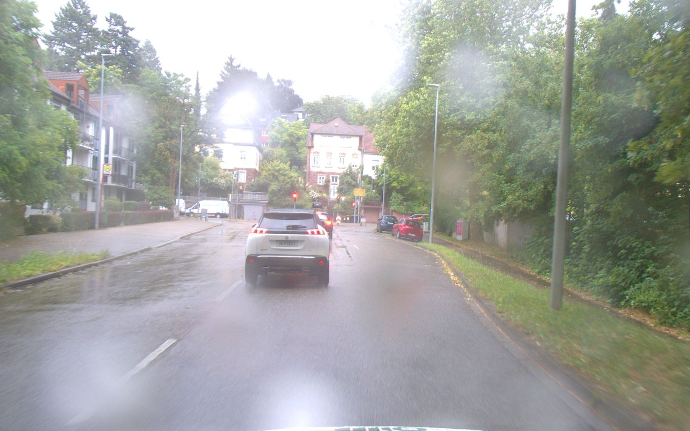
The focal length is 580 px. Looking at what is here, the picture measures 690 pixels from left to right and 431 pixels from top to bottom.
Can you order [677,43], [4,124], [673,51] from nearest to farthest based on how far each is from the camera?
1. [677,43]
2. [673,51]
3. [4,124]

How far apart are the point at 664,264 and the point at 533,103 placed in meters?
12.2

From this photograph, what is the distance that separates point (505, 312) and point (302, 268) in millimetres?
4236

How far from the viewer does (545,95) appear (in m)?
29.2

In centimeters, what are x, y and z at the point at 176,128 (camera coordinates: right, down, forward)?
(-1698, -776, 5674)

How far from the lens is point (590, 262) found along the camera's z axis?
23532mm

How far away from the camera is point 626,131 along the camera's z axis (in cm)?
2334

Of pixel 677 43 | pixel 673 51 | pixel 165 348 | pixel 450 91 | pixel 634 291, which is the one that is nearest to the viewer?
pixel 165 348

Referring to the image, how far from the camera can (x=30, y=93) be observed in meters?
20.5

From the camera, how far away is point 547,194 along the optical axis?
97.9 ft

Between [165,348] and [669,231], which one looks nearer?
[165,348]

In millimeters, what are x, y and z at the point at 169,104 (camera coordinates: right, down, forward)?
(-18287, -10298, 58415)

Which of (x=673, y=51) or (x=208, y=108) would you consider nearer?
(x=673, y=51)

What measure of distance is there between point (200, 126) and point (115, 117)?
27.1 feet

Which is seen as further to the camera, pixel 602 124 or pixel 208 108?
pixel 208 108

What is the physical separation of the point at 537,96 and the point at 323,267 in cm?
2133

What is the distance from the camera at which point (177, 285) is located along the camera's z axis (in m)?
11.2

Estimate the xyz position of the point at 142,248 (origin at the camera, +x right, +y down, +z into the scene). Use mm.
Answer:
(-7155, 1176, 19926)

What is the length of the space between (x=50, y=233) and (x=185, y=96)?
35.1 meters

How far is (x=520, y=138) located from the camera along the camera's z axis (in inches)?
1356

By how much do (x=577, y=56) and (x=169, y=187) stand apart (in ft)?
180

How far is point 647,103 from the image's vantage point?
7937 millimetres

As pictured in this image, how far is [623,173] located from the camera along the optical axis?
22.4 meters
